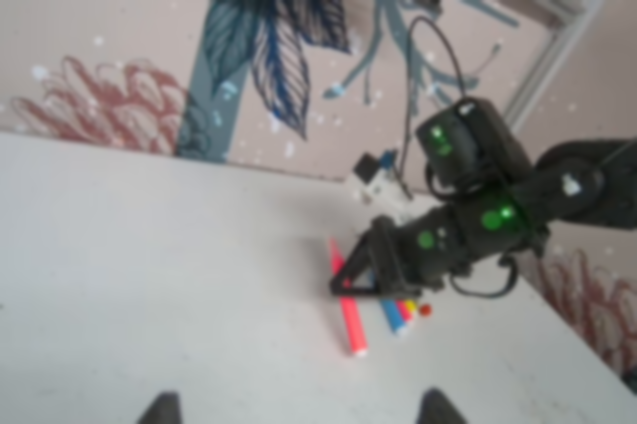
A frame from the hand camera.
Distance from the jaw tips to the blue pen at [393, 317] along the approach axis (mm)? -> Estimated 311 millimetres.
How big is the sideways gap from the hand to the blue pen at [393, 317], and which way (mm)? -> 123 millimetres to the right, more or less.
